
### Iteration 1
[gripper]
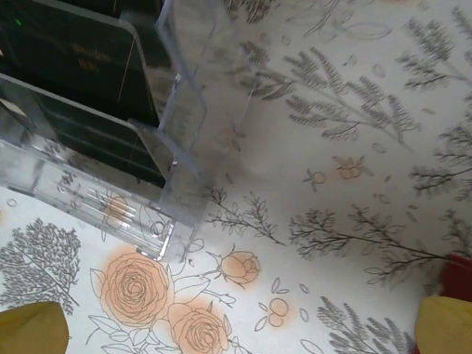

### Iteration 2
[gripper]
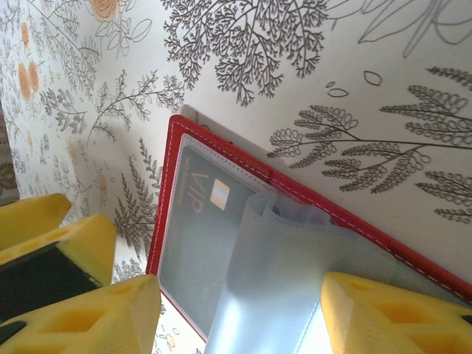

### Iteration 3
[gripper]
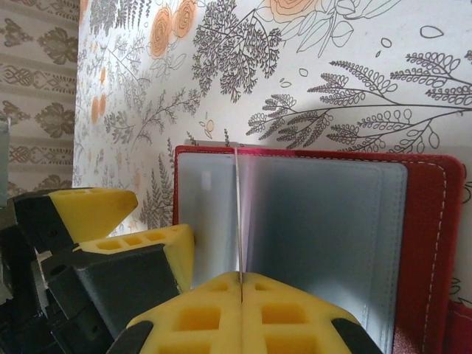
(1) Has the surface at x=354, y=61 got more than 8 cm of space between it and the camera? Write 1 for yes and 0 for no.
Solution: 1
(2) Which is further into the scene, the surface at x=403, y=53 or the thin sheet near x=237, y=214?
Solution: The thin sheet near x=237, y=214
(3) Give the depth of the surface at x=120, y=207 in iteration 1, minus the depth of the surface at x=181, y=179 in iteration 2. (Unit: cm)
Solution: 5.4 cm
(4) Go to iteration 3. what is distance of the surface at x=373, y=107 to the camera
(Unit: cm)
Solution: ~10.0 cm
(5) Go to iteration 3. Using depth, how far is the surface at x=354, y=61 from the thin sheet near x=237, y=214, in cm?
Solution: ~8.2 cm
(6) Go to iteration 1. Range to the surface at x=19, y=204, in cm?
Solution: ~20.9 cm
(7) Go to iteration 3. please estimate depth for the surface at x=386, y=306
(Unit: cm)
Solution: ~8.8 cm
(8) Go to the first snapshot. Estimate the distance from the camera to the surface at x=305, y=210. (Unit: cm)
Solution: ~17.3 cm
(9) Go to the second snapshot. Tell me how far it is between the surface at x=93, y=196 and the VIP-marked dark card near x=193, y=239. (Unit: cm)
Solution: ~13.3 cm
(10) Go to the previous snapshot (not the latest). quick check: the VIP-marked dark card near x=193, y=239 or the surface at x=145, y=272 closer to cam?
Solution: The VIP-marked dark card near x=193, y=239
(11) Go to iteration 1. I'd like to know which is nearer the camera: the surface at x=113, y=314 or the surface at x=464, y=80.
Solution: The surface at x=464, y=80
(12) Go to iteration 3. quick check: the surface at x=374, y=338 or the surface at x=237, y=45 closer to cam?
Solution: The surface at x=374, y=338
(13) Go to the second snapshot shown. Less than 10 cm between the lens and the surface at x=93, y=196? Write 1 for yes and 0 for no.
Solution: 0
